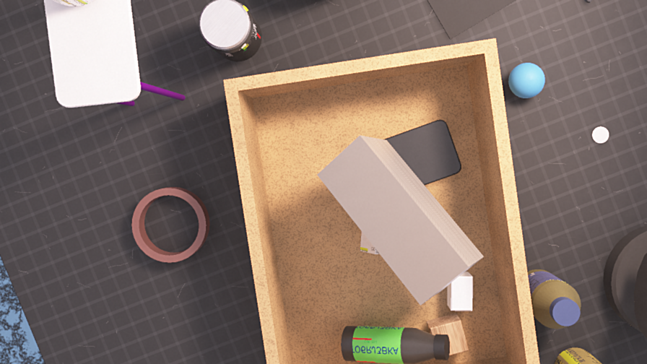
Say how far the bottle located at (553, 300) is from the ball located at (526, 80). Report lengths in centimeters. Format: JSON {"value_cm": 25.9}
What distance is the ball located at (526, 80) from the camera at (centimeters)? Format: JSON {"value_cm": 84.4}
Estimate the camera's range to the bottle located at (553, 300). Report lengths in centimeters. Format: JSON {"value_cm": 79.6}
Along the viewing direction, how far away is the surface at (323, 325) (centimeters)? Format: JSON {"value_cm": 90.8}
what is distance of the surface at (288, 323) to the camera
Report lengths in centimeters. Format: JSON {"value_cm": 90.9}
